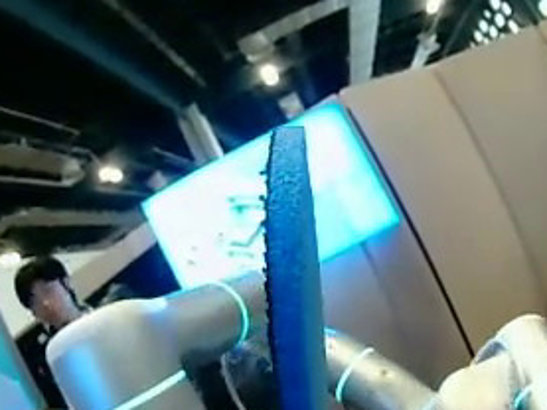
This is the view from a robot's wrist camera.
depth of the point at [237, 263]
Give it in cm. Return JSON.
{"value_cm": 187}
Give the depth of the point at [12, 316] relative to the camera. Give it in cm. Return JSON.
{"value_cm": 254}
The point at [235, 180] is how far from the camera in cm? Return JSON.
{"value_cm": 191}
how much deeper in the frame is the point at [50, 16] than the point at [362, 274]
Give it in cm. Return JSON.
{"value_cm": 179}
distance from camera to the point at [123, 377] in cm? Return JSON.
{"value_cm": 33}
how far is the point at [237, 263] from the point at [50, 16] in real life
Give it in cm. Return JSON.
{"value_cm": 373}
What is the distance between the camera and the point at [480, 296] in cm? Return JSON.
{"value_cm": 189}
